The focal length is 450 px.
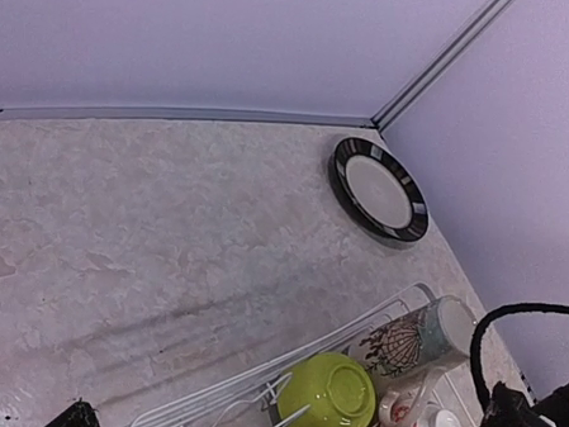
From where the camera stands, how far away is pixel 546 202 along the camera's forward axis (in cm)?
76.6

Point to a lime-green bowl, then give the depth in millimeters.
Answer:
(328, 398), 410 millimeters

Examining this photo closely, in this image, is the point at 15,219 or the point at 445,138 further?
the point at 445,138

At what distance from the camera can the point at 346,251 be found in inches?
26.27

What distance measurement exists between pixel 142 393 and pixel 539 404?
34.1 cm

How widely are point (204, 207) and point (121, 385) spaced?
25.4cm

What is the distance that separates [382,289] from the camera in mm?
664

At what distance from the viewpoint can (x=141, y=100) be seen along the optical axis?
61.0 centimetres

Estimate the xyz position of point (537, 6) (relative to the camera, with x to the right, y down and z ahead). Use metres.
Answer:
(0.501, -0.406, 0.721)

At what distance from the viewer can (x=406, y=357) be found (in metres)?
0.450

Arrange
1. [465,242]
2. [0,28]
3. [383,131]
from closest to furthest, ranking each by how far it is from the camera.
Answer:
[0,28], [465,242], [383,131]

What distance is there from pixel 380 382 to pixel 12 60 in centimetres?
56.3

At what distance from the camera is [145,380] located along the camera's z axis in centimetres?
39.4

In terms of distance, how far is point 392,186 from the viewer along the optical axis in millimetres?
843

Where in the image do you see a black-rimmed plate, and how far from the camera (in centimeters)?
(379, 190), 82.0 centimeters

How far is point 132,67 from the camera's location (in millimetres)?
550

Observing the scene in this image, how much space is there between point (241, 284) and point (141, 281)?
12.3 cm

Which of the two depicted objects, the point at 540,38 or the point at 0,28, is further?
the point at 540,38

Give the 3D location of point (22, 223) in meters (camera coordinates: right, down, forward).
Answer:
(-0.269, 0.011, 0.406)
